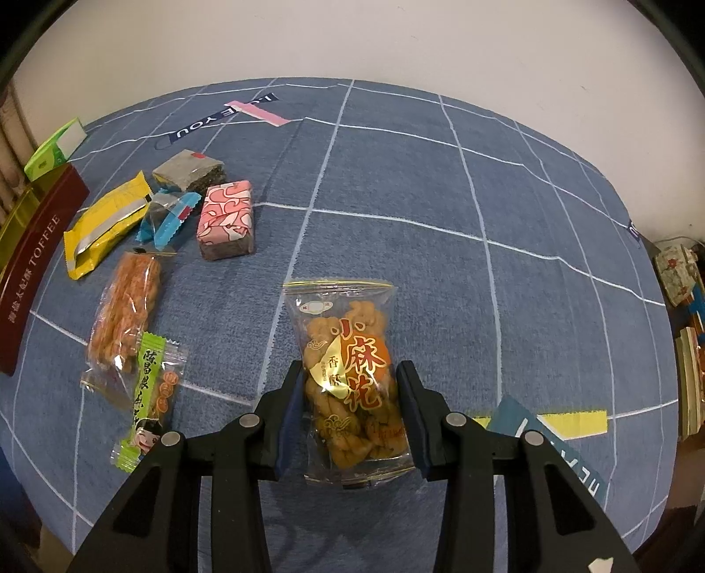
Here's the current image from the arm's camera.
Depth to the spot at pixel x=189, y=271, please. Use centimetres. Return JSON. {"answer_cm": 14.7}
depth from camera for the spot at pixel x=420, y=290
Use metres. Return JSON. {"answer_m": 0.152}
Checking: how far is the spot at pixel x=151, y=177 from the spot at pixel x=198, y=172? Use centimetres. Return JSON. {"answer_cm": 9.8}
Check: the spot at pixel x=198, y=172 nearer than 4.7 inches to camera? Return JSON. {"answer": false}
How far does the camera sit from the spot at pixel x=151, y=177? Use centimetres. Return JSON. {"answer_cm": 18.8}
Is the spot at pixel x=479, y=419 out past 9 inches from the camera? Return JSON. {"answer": false}
